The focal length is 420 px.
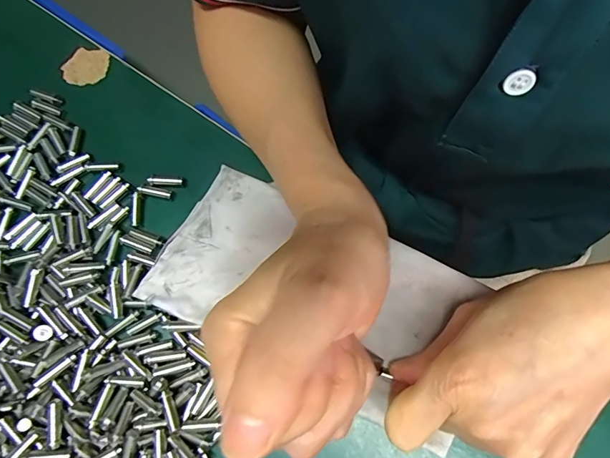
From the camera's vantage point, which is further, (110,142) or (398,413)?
(110,142)

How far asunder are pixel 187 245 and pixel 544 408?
0.616 ft

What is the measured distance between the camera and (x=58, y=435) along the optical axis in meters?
0.204

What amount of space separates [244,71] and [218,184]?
66mm

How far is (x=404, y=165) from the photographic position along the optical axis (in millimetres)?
288

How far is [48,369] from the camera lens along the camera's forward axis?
216mm

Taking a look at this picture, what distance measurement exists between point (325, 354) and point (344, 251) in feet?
0.117

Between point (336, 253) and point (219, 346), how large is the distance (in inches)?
1.89

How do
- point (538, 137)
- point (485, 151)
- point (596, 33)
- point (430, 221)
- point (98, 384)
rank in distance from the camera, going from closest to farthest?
point (596, 33) < point (538, 137) < point (485, 151) < point (98, 384) < point (430, 221)

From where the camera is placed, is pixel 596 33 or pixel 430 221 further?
pixel 430 221

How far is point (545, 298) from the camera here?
165 millimetres

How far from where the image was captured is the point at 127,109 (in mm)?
273

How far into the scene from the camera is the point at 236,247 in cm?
24.1

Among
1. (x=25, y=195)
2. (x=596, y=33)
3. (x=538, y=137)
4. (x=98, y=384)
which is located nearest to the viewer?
(x=596, y=33)

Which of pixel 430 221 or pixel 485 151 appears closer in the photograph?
pixel 485 151

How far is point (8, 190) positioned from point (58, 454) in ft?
0.501

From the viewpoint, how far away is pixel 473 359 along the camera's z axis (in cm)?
16.1

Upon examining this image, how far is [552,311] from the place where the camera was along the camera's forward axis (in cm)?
16.1

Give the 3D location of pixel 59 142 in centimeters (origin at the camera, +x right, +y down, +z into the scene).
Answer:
(-15.4, -5.5, 27.1)

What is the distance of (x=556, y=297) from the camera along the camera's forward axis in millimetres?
164

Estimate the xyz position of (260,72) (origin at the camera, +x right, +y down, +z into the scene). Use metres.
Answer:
(-0.024, -0.087, 0.235)

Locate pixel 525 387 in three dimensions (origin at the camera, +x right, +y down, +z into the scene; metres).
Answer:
(0.086, 0.061, 0.157)
